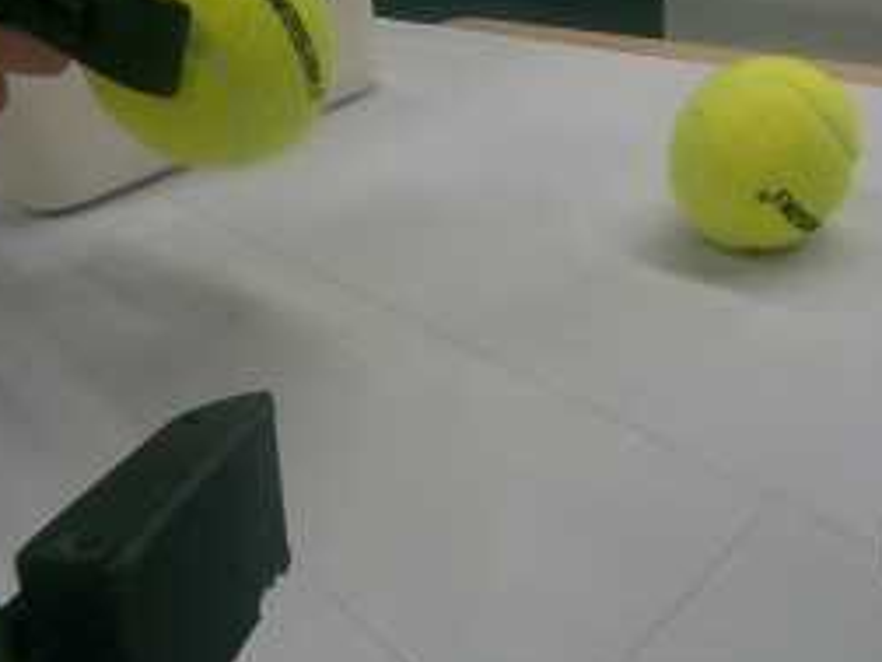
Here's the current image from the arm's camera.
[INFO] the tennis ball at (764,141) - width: 6.2 centimetres
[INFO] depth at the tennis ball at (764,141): 24.6 centimetres
